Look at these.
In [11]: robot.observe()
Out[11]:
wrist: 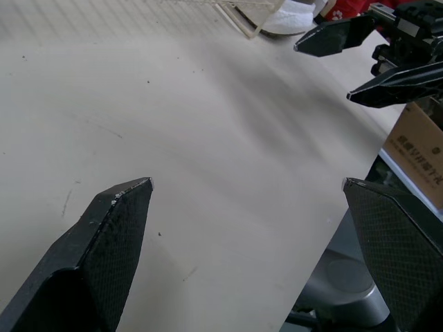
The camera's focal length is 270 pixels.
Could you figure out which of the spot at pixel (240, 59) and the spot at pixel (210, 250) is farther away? spot at pixel (240, 59)
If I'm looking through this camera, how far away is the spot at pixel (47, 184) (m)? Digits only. 0.104
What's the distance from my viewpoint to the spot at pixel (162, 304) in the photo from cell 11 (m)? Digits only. 0.102
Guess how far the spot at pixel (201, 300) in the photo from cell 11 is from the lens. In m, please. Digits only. 0.111
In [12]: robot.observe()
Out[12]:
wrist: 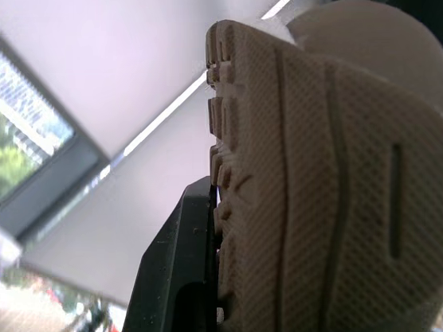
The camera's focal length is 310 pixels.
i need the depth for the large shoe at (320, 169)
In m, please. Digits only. 0.052
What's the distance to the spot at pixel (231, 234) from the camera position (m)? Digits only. 0.062
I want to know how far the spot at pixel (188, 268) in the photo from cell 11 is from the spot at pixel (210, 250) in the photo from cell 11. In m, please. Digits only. 0.014
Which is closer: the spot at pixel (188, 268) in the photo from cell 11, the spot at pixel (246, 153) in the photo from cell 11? spot at pixel (188, 268) in the photo from cell 11
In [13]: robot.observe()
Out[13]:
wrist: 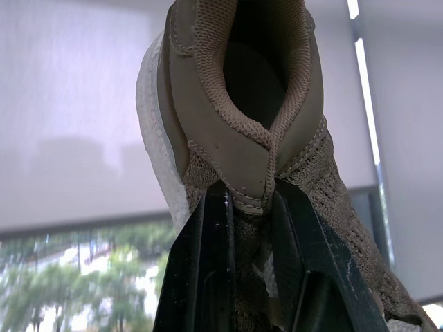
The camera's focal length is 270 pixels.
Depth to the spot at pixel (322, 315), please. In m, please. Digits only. 0.063
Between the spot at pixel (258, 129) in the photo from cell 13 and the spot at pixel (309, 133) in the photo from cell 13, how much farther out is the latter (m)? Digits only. 0.021
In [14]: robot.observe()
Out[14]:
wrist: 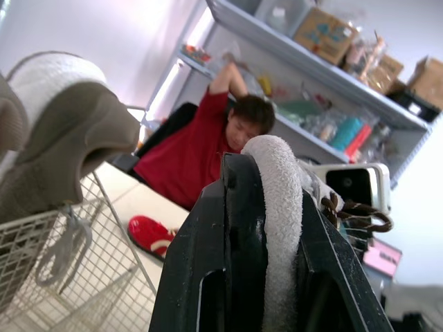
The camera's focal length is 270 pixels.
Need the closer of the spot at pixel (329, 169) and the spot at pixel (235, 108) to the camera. spot at pixel (329, 169)
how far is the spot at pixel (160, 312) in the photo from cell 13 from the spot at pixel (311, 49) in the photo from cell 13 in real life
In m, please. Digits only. 0.088
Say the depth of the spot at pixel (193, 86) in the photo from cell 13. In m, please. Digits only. 0.080
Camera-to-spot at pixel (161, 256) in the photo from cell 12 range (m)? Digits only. 0.068
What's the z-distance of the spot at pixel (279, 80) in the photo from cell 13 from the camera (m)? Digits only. 0.106
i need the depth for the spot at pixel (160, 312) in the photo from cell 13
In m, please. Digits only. 0.057
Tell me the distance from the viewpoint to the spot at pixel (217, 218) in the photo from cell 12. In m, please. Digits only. 0.069
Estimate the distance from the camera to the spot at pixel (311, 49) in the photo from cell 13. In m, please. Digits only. 0.090
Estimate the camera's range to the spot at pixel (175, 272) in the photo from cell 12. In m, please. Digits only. 0.063
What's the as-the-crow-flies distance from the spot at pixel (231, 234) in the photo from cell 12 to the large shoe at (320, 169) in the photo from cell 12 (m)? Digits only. 0.022
